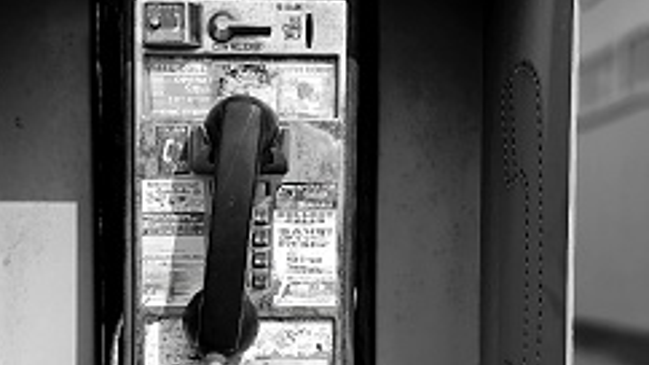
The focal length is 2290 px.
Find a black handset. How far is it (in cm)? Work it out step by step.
Location: (231, 218)
Endpoints: (218, 352), (242, 97)
Size in the image = √((242 − 218)² + (352 − 97)²) = 256 px
Real size ≈ 19.9 cm
Distance = focal length × real size ÷ size in the image = 2290 × 19.9 ÷ 256 = 178.0 cm
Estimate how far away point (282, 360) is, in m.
1.849
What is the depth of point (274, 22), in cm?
183.7
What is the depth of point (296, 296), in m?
1.844
